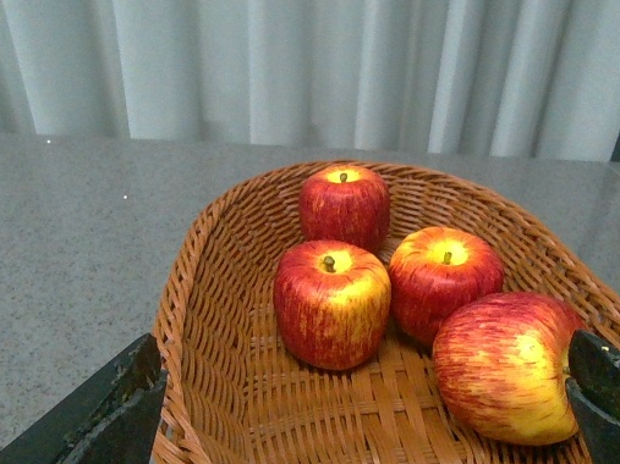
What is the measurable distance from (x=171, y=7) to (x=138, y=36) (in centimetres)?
5.4

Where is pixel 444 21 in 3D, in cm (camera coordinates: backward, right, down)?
(-59.1, 16.3, -25.6)

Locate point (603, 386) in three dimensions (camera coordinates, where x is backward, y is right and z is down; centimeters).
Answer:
(-8.8, 5.3, 2.8)

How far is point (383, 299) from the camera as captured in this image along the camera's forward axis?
0.887 ft

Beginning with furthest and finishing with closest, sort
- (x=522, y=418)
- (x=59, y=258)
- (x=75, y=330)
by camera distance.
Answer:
(x=59, y=258) > (x=75, y=330) > (x=522, y=418)

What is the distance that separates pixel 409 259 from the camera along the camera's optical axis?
0.280 metres

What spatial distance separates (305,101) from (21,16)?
36.7 centimetres

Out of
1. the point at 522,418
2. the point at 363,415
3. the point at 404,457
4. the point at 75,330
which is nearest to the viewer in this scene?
the point at 522,418

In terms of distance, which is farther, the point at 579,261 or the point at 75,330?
the point at 75,330

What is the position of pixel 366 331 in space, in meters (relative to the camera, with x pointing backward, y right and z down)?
(-0.267, 0.031, 0.055)

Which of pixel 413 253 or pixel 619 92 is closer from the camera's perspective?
pixel 413 253

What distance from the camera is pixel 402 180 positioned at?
414mm

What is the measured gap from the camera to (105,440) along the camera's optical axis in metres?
0.072

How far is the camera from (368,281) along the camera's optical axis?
267 mm

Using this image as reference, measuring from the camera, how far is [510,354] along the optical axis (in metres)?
0.213

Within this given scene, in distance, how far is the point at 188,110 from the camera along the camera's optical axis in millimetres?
672

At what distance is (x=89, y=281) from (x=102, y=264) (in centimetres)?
2.4

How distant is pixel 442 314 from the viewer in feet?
0.871

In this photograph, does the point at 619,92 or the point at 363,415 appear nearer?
the point at 363,415

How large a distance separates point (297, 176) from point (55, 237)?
0.747 ft

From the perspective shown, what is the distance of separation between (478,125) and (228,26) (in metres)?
0.356

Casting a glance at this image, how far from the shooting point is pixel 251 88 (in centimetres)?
63.0

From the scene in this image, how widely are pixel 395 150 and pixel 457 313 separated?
1.543 feet
